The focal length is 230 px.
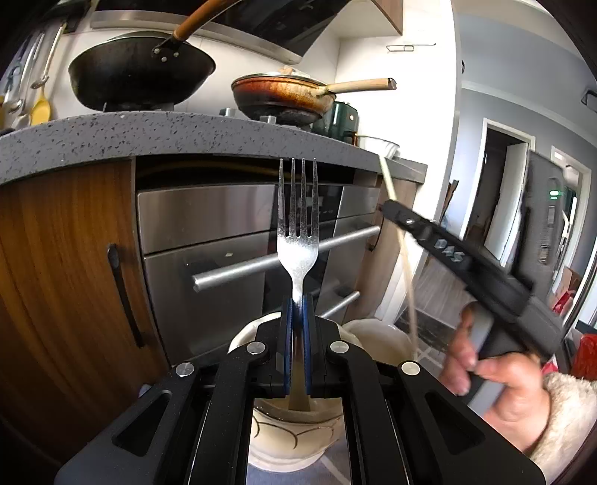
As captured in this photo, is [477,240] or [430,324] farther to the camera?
[477,240]

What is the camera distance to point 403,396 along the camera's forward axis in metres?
0.06

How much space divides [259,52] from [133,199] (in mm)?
889

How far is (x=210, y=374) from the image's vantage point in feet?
0.23

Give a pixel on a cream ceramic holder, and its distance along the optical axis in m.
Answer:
[295, 429], 0.096 m

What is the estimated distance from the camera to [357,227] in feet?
1.93

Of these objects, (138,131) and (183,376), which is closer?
(183,376)

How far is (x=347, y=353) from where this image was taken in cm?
7.4

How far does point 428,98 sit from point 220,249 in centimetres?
105.8

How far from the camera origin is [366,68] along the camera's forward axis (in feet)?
2.94

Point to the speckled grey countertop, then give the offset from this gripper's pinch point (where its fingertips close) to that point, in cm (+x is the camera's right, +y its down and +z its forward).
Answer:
[179, 138], offset (-11.5, -13.9, 5.3)

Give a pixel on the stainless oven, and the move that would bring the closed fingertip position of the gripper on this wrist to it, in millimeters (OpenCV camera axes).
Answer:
[231, 239], offset (-94, -45, 185)

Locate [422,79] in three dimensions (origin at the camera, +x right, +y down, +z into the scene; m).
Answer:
(0.571, -0.769, 0.733)

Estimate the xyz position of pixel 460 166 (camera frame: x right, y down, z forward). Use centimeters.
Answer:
(236.9, -116.8, 259.2)

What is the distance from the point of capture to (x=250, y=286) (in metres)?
0.38

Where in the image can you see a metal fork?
(297,239)

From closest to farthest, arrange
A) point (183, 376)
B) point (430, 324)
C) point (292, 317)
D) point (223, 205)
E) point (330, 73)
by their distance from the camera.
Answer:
1. point (183, 376)
2. point (292, 317)
3. point (223, 205)
4. point (330, 73)
5. point (430, 324)

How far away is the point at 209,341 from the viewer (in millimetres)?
355

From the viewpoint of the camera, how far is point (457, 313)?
1.29 m

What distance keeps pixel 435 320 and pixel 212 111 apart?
1597mm

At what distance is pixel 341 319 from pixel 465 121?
3467 mm
